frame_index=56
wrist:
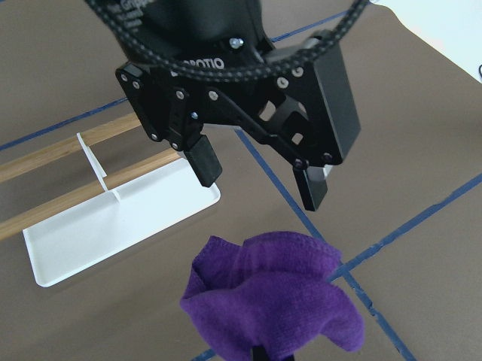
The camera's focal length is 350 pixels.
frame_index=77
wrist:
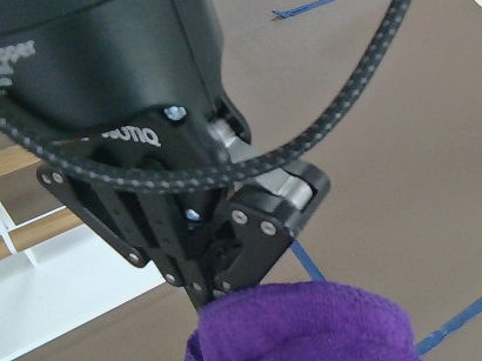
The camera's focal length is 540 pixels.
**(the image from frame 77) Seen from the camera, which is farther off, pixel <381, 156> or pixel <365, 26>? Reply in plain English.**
Looks like pixel <365, 26>.

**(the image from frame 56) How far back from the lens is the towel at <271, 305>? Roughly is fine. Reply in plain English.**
0.14 meters or so.

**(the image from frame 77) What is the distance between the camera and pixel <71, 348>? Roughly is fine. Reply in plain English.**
Roughly 0.43 meters.

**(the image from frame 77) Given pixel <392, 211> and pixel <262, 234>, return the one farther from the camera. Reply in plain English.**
The farther one is pixel <392, 211>.

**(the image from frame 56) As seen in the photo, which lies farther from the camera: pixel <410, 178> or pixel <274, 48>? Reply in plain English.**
Pixel <410, 178>, I'd say.

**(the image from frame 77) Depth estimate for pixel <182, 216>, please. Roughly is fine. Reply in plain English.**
The depth is 0.17 meters.

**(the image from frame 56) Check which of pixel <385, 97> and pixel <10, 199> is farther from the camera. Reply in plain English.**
That would be pixel <385, 97>.

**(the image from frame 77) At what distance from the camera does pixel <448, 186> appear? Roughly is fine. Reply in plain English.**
Looks like 0.52 meters.

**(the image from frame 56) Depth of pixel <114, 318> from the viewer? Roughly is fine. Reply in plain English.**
It's about 0.39 meters away.

